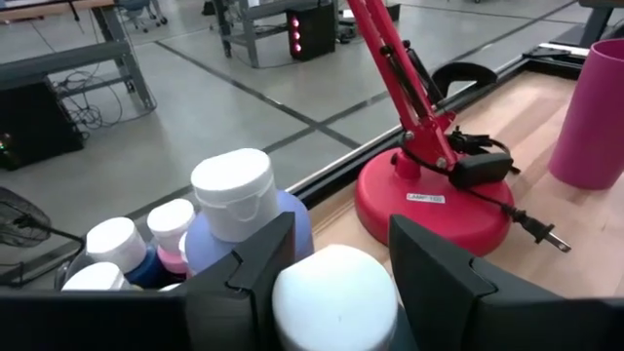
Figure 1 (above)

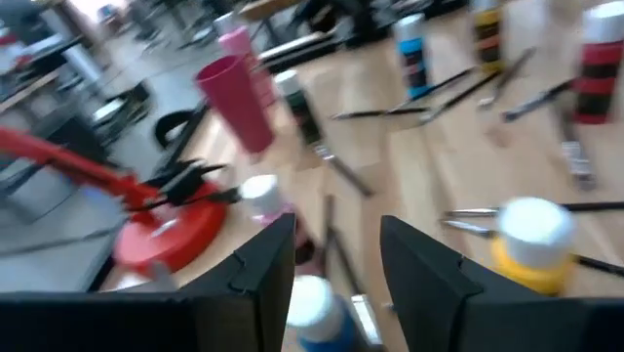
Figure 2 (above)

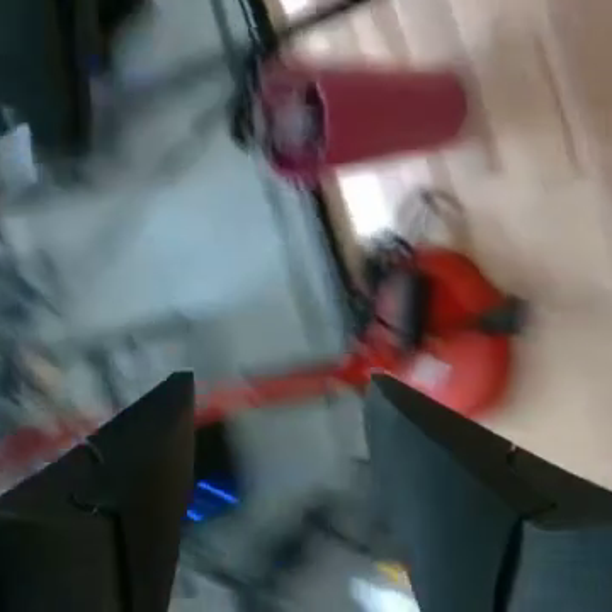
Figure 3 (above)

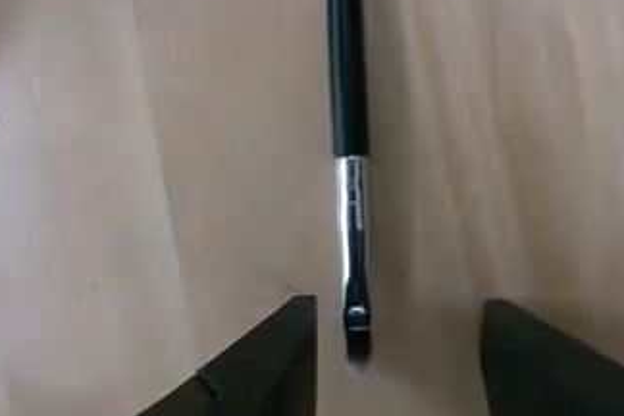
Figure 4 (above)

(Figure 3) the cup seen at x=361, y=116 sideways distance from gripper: right by 6.0 cm
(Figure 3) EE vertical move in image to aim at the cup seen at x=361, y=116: up
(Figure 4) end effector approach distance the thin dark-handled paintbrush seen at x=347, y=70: 0.9 cm
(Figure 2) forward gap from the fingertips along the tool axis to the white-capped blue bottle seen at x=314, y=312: 2.6 cm
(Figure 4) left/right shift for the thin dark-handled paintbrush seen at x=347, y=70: left by 1.1 cm
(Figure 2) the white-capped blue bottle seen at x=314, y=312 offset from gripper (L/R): left by 1.0 cm
